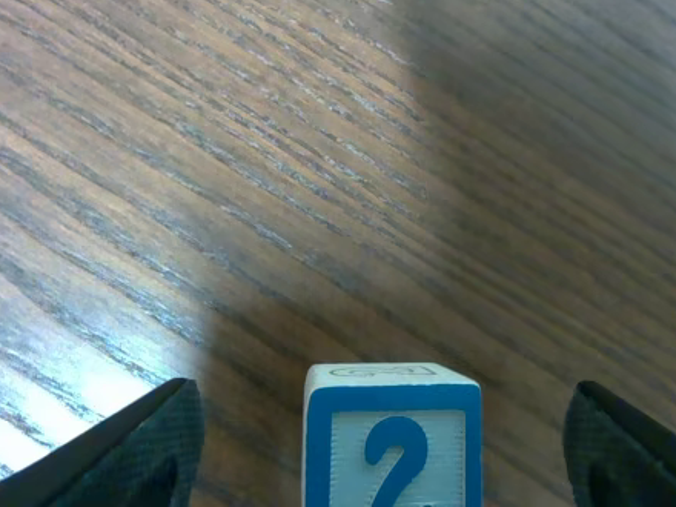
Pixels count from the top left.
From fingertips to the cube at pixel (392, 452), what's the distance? It's 1.5 cm.
